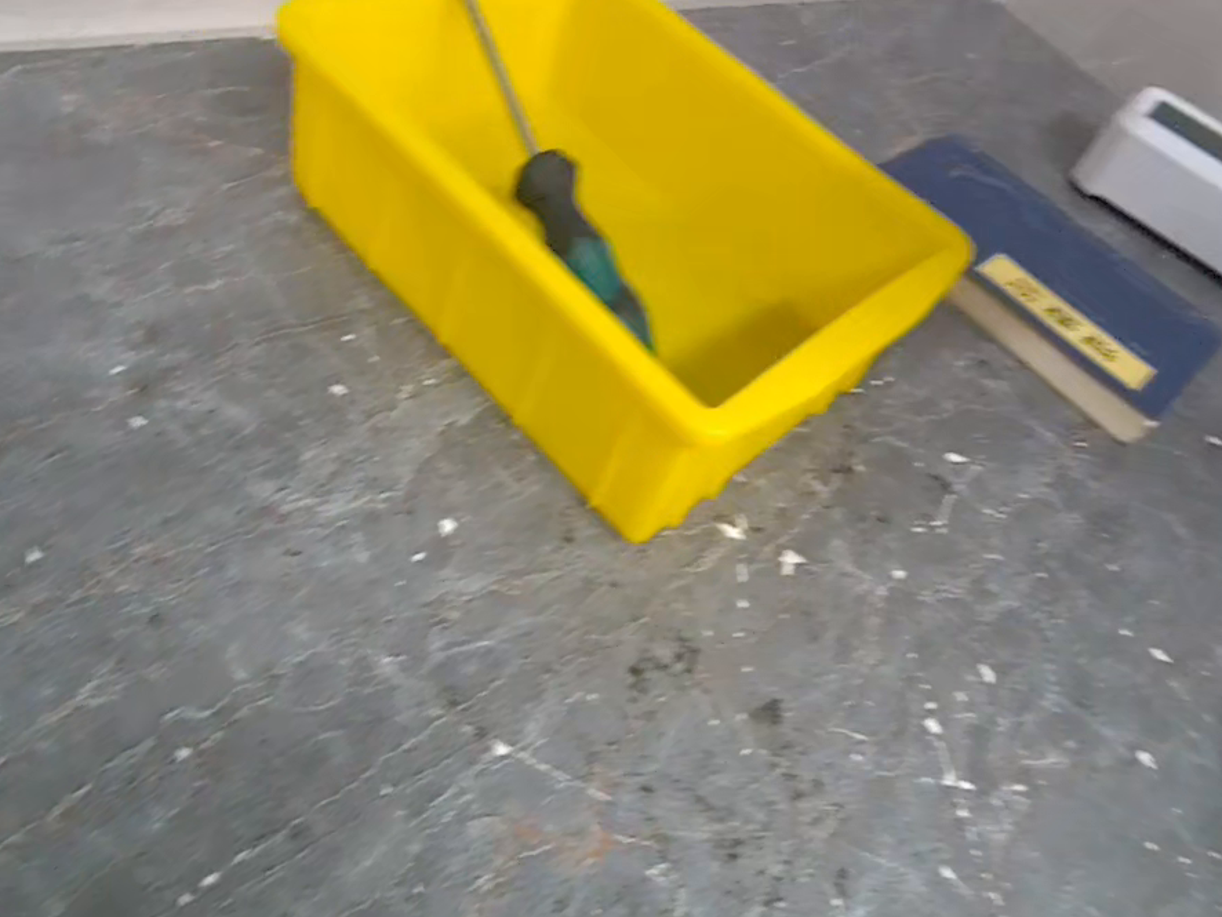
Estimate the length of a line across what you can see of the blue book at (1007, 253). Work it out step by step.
Physical span ≈ 18.5 cm
Endpoints: (890, 160), (1179, 392)
Span in pixels = sqrt((1179 - 890)^2 + (392 - 160)^2) = 371 px
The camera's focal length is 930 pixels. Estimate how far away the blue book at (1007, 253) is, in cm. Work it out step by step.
Distance = focal length * physical span / span in pixels = 930 * 18.5 / 371 = 46.4 cm
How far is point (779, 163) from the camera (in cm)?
41.1
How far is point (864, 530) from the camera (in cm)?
37.5
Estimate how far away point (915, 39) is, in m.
0.66
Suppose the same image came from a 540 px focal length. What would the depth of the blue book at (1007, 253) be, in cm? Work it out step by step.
Distance = focal length * physical span / span in pixels = 540 * 18.5 / 371 = 26.9 cm
